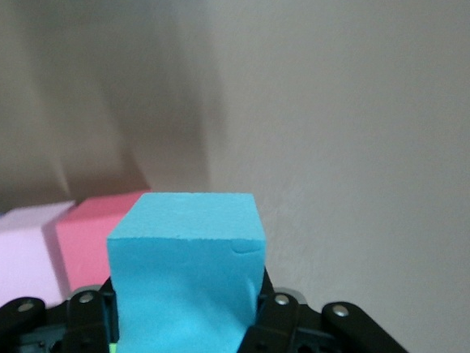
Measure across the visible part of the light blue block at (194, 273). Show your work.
True size ≈ 5.6 cm
Opposite edges: (111, 273), (262, 273)
Apparent size = 262 − 111 = 151 px
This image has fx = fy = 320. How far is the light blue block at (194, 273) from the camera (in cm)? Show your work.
Distance = focal length × true size ÷ apparent size = 320 × 5.6 ÷ 151 = 11.9 cm
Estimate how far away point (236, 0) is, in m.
0.247
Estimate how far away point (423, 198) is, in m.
0.279
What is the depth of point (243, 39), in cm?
25.3
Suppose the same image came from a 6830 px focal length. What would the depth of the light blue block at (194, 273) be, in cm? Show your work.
Distance = focal length × true size ÷ apparent size = 6830 × 5.6 ÷ 151 = 253.3 cm
